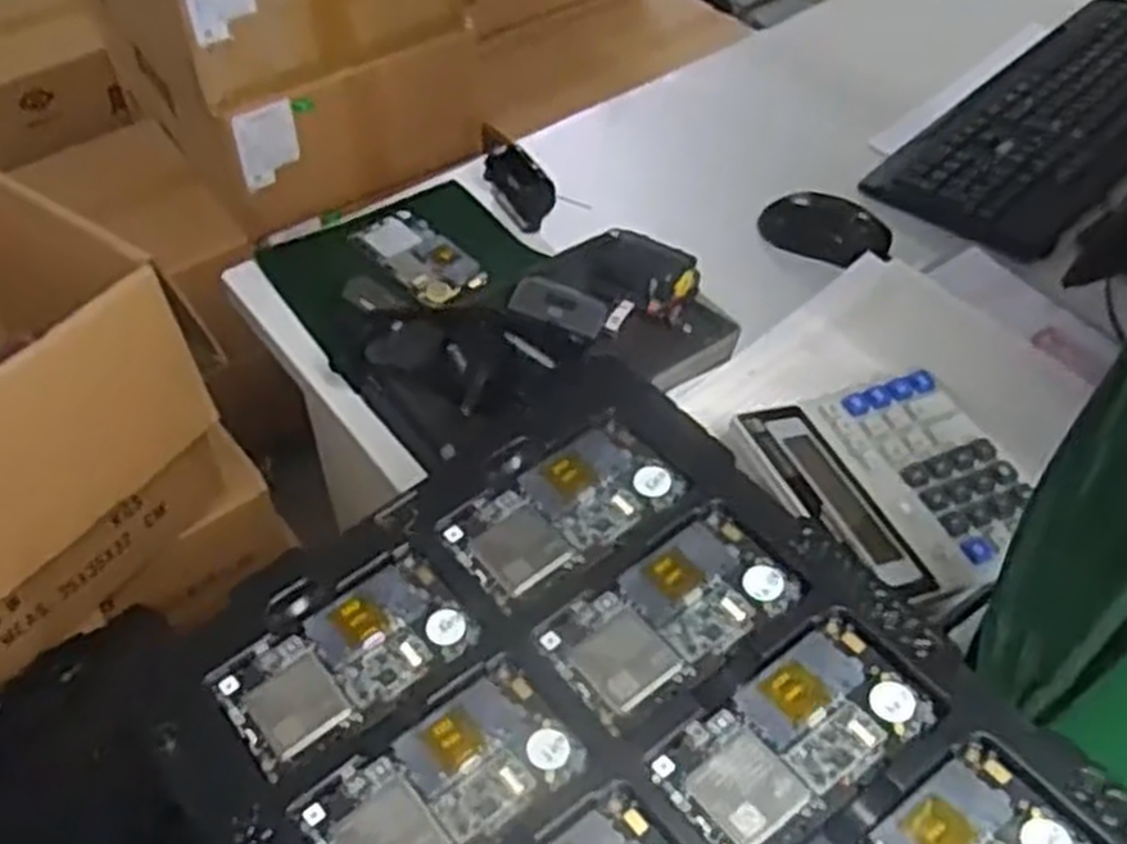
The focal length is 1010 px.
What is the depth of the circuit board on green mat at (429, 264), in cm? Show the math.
Endpoints: (379, 219), (462, 295)
Actual span ≈ 9.7 cm
Apparent span = √((462 - 379)² + (295 - 219)²) = 113 px
Depth = focal length · actual span / apparent span = 1010 · 9.7 / 113 = 86.7 cm
